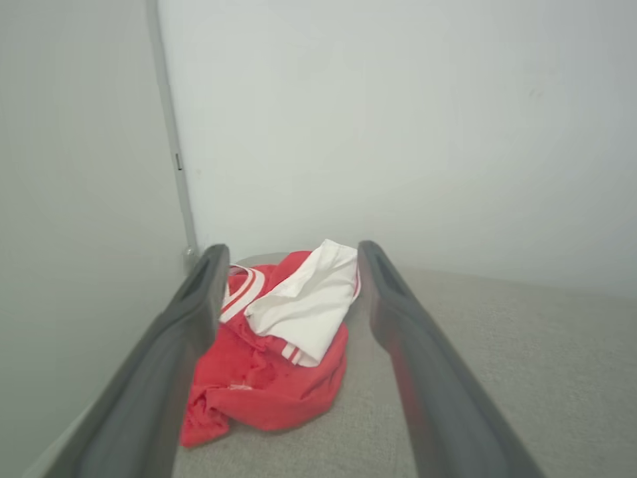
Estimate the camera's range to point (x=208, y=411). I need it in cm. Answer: ~24.1 cm
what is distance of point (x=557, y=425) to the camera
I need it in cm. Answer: ~24.8 cm
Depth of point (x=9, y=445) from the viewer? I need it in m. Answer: ~0.422 m
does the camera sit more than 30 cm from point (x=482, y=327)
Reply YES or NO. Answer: YES
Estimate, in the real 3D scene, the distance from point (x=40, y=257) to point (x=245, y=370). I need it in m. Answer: ~0.381 m
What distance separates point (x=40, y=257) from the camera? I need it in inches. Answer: ~17.5 in
